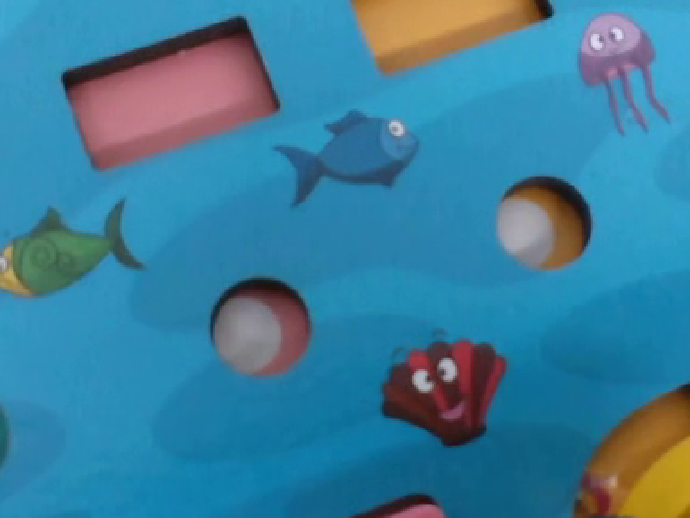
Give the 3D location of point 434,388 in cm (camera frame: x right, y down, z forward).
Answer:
(1.1, 1.6, 13.4)

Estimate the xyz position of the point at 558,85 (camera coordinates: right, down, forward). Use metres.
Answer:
(0.028, -0.023, 0.144)

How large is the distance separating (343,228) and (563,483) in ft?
0.137

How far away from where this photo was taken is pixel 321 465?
0.130 m

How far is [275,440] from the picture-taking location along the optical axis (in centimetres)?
13.1

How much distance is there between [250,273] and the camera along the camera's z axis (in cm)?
13.6

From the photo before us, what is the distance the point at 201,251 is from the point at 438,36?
4.4 centimetres

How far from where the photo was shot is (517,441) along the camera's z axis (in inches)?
5.23

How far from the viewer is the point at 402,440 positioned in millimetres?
132

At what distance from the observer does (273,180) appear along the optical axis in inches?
5.46

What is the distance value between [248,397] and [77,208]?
0.031 meters

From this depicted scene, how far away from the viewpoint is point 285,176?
0.139 metres

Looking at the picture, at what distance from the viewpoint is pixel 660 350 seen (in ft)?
0.448

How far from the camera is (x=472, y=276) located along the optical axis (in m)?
0.137

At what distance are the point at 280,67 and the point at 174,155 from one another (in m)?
0.018

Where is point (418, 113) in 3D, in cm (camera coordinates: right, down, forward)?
(0.9, -1.9, 14.2)

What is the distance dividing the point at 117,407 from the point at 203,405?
10mm
